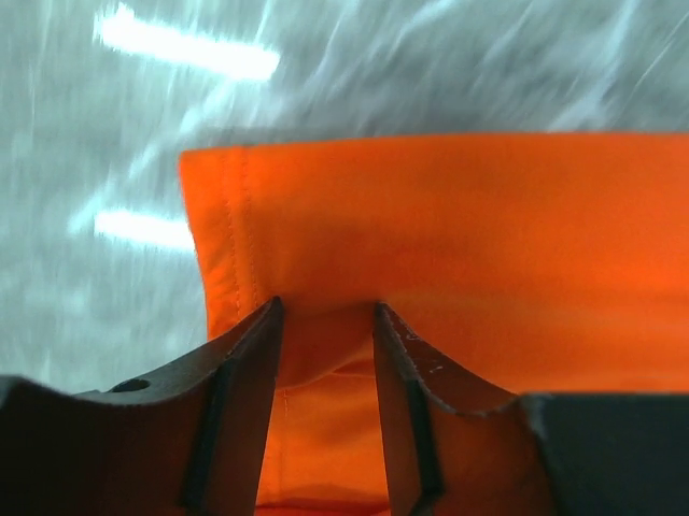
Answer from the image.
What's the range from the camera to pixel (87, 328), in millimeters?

152 mm

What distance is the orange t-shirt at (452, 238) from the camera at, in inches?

5.5 in

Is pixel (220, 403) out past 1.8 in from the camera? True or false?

true

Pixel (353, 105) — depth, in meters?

0.130 m

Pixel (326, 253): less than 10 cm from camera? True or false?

false

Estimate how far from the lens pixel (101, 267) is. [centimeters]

14.4 cm

